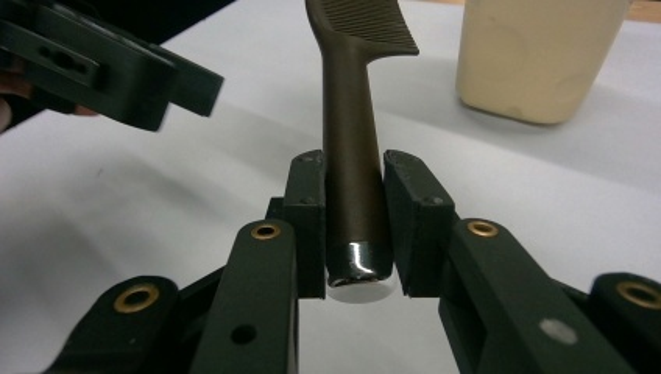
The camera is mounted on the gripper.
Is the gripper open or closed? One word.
Closed
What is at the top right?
A cream cup-like container
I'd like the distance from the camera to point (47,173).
0.279 m or so.
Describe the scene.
A dark gripper holds a brown comb-like tool by its handle, which has a shiny end, above a white surface. A cream container stands behind it at the top right. Another dark mechanical part reaches in from the left.
